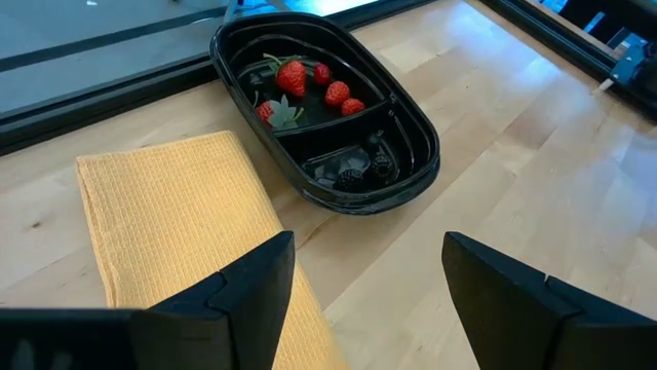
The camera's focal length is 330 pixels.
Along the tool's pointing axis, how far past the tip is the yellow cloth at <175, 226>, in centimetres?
9.5 cm or so.
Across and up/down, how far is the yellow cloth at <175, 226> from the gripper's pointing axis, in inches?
Move the gripper 4.4 in to the left and 1.6 in down.
